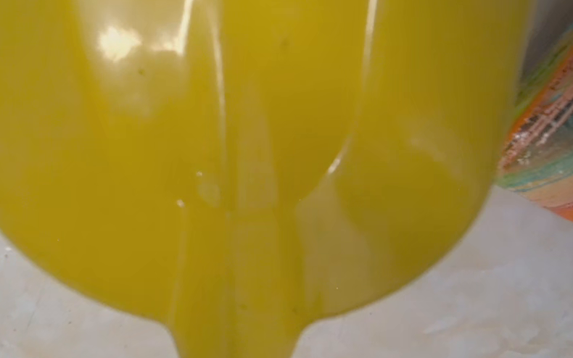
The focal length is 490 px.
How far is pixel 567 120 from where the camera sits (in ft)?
0.61

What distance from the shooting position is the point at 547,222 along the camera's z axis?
242 millimetres

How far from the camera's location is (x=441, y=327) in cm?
25.5

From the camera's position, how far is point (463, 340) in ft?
0.87

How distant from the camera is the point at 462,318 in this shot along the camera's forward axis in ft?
0.84

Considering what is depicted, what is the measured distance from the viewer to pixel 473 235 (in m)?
0.23

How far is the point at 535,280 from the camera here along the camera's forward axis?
25.9cm

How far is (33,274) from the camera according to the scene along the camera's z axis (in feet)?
0.58

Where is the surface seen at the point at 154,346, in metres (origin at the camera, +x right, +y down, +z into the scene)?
(-0.059, 0.069, 0.210)

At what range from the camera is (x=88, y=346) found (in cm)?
20.0
